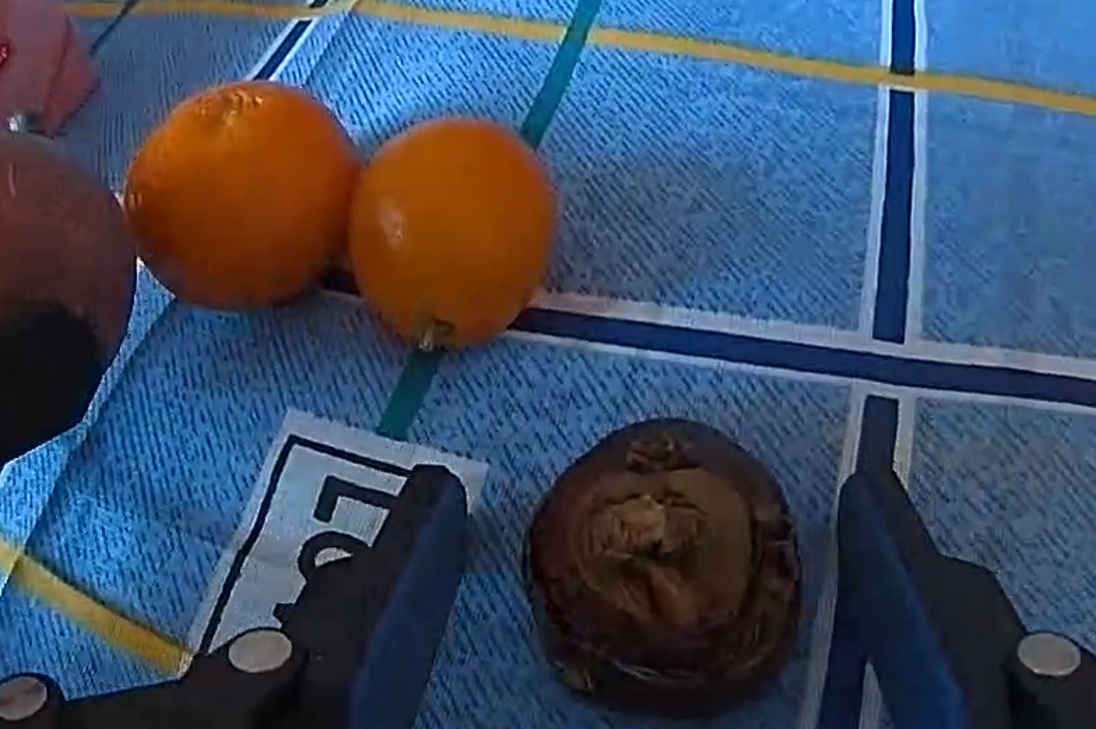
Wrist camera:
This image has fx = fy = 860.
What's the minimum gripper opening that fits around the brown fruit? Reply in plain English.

The brown fruit is approximately 0.035 m in width.

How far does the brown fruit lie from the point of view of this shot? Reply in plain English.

In camera coordinates, the brown fruit has a depth of 0.099 m.

